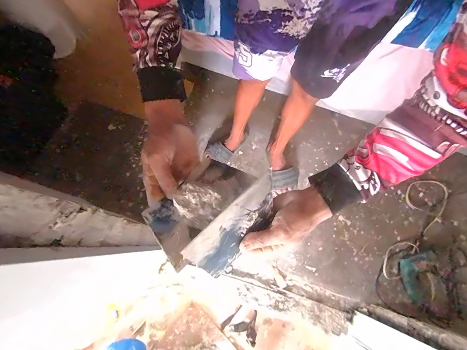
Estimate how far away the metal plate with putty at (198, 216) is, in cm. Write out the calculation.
Edges: (254, 176), (177, 271)
True size ≈ 15.8 cm
Size in pixels = √((254 - 177)² + (271 - 176)²) = 122 px
Focal length ≈ 210 px
Depth = focal length × true size / size in pixels = 210 × 15.8 / 122 = 27.2 cm
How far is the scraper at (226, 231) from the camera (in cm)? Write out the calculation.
Edges: (269, 173), (184, 259)
True size ≈ 15.6 cm
Size in pixels = √((269 - 184)² + (259 - 173)²) = 121 px
Depth = focal length × true size / size in pixels = 210 × 15.6 / 121 = 27.1 cm
